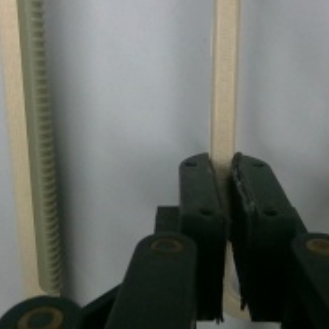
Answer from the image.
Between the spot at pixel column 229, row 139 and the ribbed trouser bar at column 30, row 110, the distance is 5 cm.
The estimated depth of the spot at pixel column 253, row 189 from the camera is 8 cm.
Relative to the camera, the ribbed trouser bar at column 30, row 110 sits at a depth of 9 cm.
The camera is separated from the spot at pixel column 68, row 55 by 11 cm.
